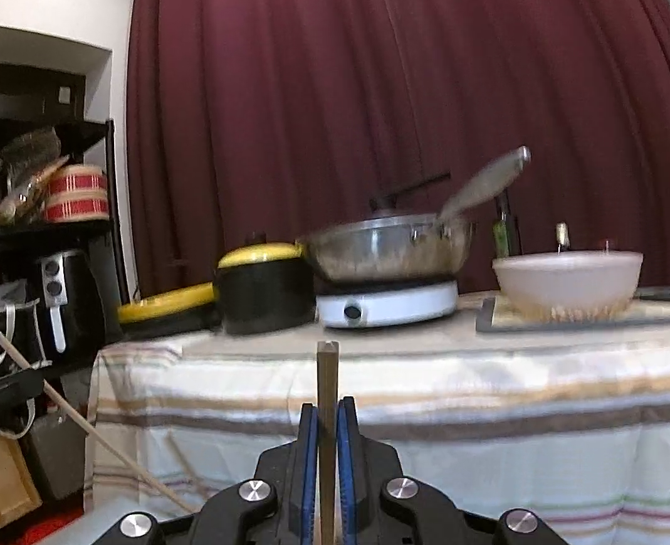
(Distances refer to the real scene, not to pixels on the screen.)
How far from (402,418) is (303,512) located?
38.5 cm

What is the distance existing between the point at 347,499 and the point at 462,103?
3.165 ft

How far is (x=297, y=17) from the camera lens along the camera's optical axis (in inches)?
37.84

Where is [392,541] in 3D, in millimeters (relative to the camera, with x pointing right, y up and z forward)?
(12, -51, 60)

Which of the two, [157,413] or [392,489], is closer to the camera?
[392,489]

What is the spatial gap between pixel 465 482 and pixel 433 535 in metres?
0.412

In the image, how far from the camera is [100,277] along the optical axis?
1070 millimetres

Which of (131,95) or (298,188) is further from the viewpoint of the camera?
(131,95)

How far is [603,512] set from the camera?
1.018 feet

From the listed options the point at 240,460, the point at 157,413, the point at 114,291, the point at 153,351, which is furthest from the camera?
the point at 114,291

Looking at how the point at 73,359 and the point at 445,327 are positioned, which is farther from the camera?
the point at 73,359

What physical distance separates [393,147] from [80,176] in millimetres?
910

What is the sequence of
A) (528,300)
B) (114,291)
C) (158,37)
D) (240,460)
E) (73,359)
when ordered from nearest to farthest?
(528,300), (240,460), (73,359), (114,291), (158,37)

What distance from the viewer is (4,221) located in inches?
28.09

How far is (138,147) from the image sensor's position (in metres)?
1.170

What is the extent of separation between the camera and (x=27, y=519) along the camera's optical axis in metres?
0.604

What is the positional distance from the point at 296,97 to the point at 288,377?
83.7cm

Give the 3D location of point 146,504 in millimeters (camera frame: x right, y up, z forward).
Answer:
(-395, -470, 617)

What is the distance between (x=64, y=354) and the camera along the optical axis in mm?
830

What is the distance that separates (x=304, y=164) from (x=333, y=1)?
53.0 cm

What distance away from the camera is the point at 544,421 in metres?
0.349

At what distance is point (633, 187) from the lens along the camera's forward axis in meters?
0.691

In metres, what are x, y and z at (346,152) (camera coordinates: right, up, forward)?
(0.031, 0.321, 0.992)
